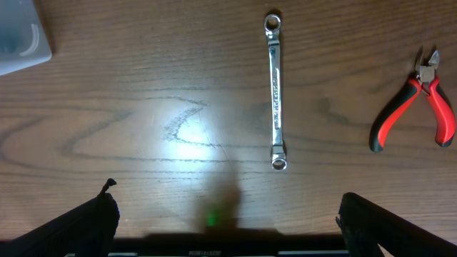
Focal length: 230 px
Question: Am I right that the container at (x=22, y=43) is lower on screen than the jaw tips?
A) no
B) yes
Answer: A

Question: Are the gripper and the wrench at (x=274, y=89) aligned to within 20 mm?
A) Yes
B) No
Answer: B

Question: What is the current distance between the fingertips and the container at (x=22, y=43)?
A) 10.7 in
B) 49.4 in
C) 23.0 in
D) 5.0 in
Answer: A

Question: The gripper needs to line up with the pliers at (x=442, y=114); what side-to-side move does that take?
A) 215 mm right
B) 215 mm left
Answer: A

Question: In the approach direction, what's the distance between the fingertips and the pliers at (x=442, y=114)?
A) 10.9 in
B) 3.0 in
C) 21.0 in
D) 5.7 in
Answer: D

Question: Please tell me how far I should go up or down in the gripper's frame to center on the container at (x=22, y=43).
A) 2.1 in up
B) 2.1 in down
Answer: A

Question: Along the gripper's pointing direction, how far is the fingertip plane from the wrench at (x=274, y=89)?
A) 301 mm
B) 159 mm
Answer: B

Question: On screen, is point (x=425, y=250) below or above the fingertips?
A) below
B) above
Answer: A

